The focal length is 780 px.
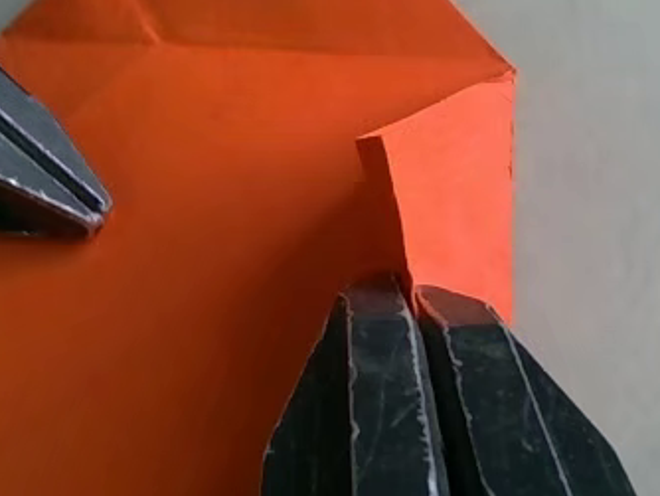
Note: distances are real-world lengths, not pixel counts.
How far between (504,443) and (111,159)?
9.4 centimetres

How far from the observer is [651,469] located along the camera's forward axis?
105 mm

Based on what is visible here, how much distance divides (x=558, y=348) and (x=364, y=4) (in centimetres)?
7.2

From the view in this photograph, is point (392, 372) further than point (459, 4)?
No

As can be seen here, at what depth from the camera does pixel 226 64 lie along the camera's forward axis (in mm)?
142

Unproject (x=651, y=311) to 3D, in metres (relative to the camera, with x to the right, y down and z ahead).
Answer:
(0.048, 0.009, 0.115)

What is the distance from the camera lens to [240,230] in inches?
4.98

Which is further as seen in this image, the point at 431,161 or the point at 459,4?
the point at 459,4

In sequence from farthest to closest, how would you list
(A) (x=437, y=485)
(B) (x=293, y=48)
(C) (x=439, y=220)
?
(B) (x=293, y=48)
(C) (x=439, y=220)
(A) (x=437, y=485)

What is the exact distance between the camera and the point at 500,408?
69 millimetres

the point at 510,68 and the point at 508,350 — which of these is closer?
the point at 508,350

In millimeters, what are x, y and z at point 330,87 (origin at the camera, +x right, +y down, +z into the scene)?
(0, -28, 136)

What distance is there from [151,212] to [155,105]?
2.1cm

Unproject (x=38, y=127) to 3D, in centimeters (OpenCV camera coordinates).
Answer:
(-4.8, -2.0, 12.8)

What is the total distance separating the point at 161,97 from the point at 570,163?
0.073 m

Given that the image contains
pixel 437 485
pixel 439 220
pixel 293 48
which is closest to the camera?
pixel 437 485

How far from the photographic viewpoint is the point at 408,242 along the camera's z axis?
10.4cm

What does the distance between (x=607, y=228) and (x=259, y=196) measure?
0.056 metres

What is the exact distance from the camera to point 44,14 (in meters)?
0.155

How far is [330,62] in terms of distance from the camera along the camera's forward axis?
0.140 m

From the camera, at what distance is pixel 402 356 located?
7.4 cm

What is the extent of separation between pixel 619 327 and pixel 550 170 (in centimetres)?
2.8

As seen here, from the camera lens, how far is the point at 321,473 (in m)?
0.065
